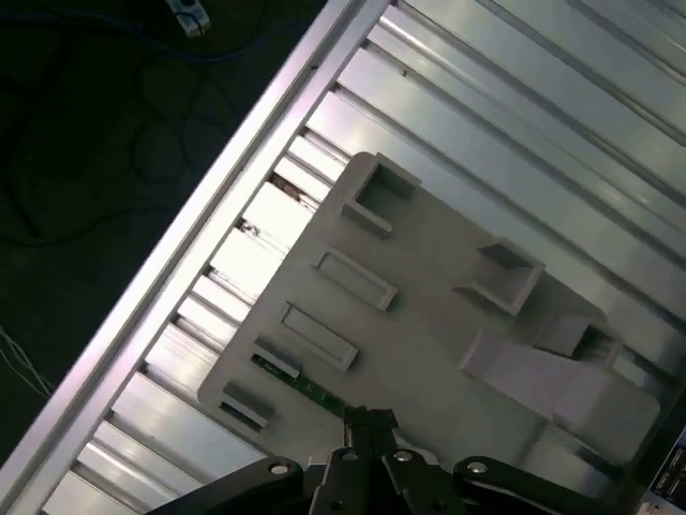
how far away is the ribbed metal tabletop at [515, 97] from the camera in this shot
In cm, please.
31.2 cm

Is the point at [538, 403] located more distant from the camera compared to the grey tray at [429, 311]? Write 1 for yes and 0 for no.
0

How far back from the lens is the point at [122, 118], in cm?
111.1 cm

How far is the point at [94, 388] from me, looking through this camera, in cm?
29.2 cm

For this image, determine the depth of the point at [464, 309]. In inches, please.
11.7 in

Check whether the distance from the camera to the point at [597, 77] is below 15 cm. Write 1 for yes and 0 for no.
0

